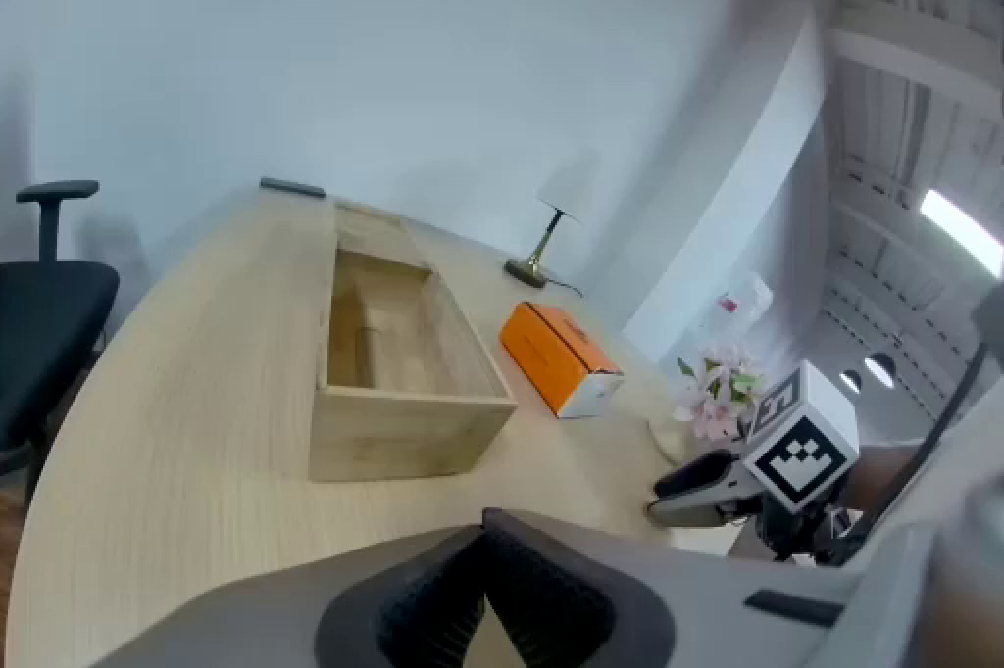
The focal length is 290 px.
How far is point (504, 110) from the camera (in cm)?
67.9
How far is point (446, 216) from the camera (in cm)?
84.1
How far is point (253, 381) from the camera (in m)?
0.191
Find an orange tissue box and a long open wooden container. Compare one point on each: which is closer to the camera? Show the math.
Orange tissue box: at (559, 359), depth ≈ 33.8 cm
Long open wooden container: at (408, 426), depth ≈ 15.9 cm
Depths: 15.9 < 33.8
Answer: long open wooden container
